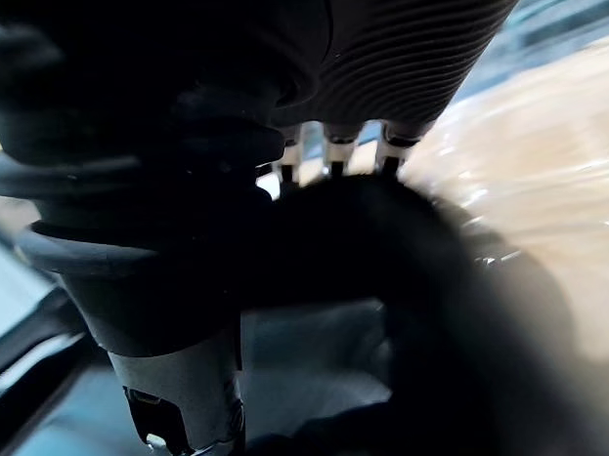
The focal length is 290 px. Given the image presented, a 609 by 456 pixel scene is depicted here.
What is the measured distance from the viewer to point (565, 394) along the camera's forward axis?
3.31 inches

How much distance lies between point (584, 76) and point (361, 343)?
20.0 centimetres

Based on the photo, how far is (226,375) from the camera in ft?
0.264

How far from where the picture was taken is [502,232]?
0.129 meters

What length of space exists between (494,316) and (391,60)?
0.310 ft

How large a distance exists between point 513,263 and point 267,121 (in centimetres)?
11.3

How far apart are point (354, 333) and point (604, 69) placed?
20.8 cm

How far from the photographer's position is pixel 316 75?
2.54 inches

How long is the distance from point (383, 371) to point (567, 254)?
0.085 metres

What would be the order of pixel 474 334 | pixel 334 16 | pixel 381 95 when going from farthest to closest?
pixel 474 334, pixel 381 95, pixel 334 16

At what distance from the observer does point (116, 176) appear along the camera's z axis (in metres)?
0.050

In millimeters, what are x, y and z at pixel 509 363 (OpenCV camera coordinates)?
(66, 44, 95)

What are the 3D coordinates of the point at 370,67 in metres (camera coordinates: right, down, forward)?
(0.014, -0.035, 0.065)

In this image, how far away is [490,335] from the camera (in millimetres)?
103

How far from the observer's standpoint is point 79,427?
0.169 metres

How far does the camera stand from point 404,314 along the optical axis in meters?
0.126

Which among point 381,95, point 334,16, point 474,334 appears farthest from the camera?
point 474,334

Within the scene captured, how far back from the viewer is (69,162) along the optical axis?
4.9 centimetres

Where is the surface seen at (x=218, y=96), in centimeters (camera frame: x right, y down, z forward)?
(-1.5, -2.3, 5.3)

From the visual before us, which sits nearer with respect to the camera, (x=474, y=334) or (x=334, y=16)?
(x=334, y=16)

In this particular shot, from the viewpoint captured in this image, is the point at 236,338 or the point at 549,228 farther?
the point at 549,228

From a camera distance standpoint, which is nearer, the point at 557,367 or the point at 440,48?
the point at 440,48

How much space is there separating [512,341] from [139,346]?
114 millimetres
